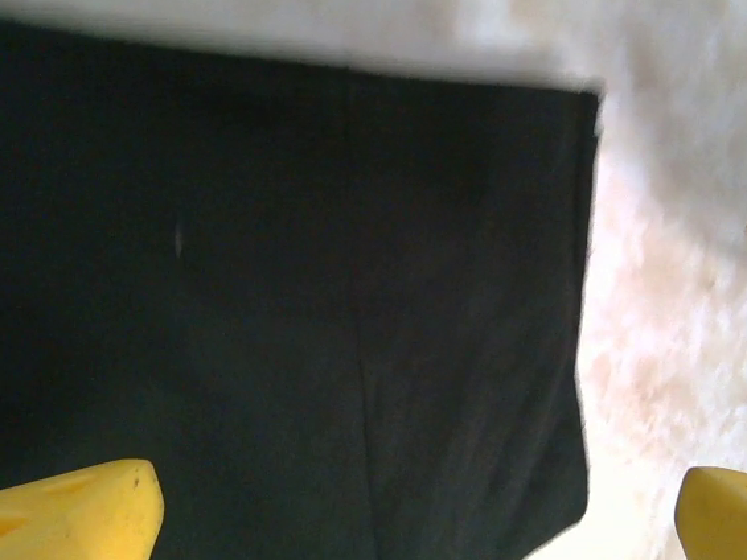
<question>How far is the black skirt located at 292,322 in front of your fingers, counting only the gripper's forward direction?</question>
<answer>0.075 meters.</answer>
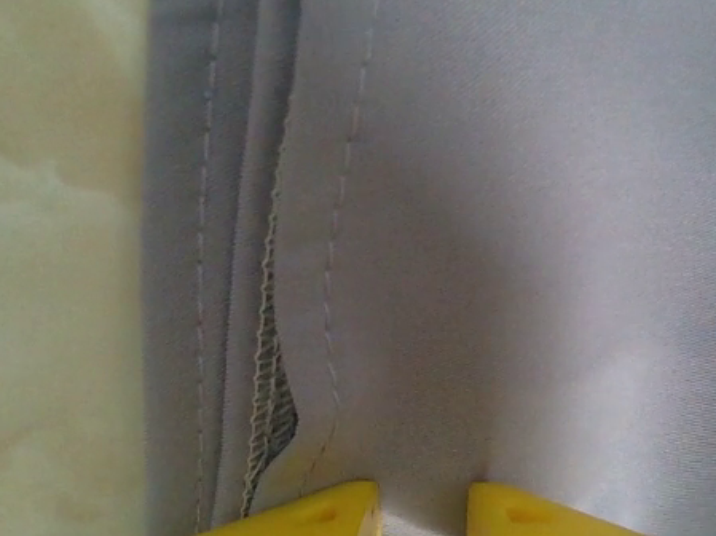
<question>How far is the skirt located at 603,214 in front of your fingers, counting only the gripper's forward direction?</question>
<answer>0.016 meters.</answer>
